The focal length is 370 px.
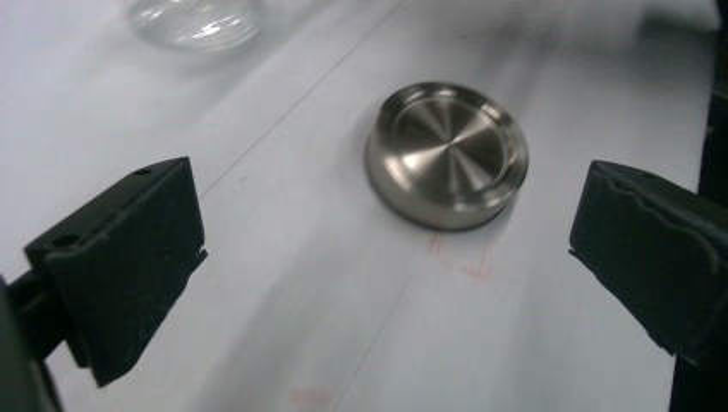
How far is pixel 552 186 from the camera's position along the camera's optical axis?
0.190 m

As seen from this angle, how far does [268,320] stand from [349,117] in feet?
0.351

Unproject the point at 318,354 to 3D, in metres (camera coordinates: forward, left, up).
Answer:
(0.137, 0.017, -0.055)

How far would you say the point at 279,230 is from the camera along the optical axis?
0.158 m

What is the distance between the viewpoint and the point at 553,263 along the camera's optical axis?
0.168m

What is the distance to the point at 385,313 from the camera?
0.484ft

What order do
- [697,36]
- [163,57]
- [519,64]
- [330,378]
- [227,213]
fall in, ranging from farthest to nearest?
[697,36], [519,64], [163,57], [227,213], [330,378]

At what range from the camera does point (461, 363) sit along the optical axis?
0.467 ft

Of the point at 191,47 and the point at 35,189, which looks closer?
the point at 35,189

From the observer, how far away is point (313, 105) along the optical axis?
7.63 inches

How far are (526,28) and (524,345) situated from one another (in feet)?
0.694

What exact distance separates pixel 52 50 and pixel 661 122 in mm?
345

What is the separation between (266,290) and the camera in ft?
0.477

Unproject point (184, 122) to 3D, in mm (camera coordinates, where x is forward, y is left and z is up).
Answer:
(178, 86, 40)

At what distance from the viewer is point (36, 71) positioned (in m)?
0.182

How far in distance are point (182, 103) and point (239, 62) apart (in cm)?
4.0

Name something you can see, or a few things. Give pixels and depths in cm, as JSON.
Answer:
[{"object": "round brushed-metal lid", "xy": [445, 153], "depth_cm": 17.0}]

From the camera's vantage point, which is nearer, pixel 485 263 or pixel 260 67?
pixel 485 263
